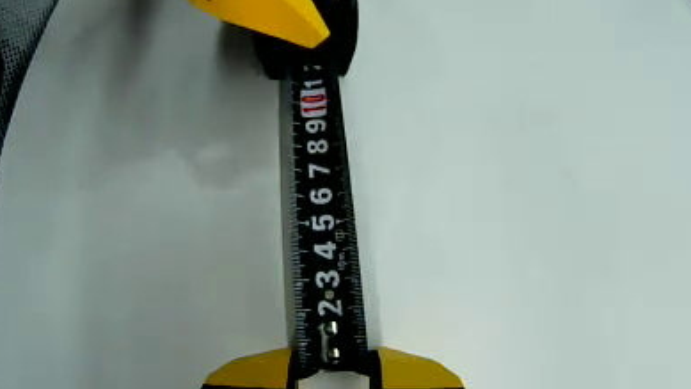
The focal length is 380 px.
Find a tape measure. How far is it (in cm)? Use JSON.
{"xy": [324, 233], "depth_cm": 12.0}
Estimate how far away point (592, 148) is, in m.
0.156
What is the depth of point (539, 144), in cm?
15.8
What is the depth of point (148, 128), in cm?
16.5
